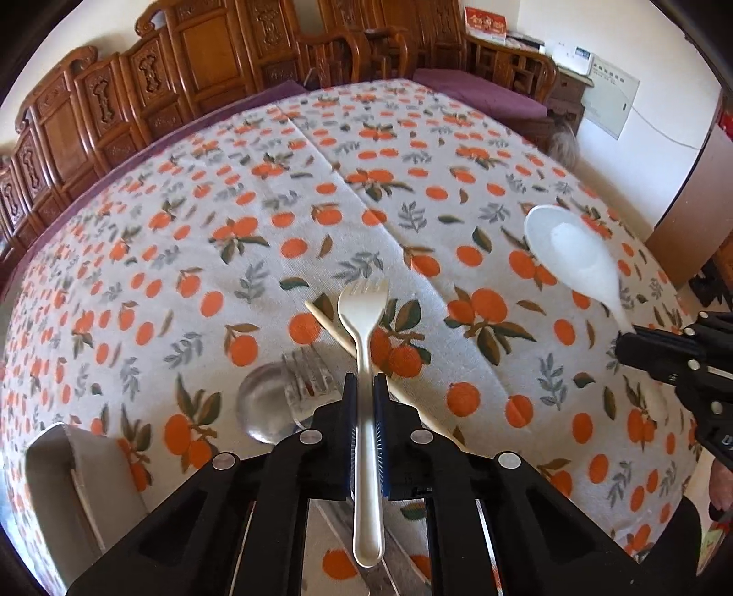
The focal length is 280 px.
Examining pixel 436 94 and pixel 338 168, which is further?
pixel 436 94

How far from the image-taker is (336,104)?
0.373 meters

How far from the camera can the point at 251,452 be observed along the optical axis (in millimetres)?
137

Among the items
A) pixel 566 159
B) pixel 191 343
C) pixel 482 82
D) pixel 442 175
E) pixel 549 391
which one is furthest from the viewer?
pixel 566 159

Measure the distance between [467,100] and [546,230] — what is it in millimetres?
799

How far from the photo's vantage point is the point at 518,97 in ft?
2.284

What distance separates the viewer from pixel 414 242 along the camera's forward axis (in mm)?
208

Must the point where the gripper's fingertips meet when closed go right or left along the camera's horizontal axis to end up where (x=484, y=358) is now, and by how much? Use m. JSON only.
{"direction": "right", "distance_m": 0.073}

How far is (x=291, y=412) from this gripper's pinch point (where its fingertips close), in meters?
0.043

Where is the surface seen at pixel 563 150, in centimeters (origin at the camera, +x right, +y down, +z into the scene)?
(109.2, -89.3, 107.7)

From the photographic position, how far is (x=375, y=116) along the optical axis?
336 millimetres

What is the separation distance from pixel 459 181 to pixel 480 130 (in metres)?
0.162

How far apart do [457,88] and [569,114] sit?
0.893m

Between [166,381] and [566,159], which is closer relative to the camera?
[166,381]

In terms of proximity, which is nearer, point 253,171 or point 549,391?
point 549,391

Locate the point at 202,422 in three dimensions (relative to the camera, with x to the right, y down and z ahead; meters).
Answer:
(-0.102, 0.069, 0.145)

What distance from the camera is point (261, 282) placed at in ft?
0.639

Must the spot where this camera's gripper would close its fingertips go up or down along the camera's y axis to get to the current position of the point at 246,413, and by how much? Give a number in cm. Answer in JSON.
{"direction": "down", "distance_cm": 2.5}

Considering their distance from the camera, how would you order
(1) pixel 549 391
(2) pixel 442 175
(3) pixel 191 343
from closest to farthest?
(1) pixel 549 391 < (3) pixel 191 343 < (2) pixel 442 175

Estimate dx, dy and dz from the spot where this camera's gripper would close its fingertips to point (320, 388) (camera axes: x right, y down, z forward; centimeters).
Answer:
(-2.4, 0.5, 1.2)

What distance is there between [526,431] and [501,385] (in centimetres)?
3.3

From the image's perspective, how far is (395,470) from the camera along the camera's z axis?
0.069m

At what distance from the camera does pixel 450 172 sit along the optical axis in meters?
0.258

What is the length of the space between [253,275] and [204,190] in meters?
0.166

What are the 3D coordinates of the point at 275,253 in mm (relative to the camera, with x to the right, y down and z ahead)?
(-70, -45, 207)

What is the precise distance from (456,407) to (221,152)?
41.0 cm

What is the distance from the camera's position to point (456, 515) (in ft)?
0.157
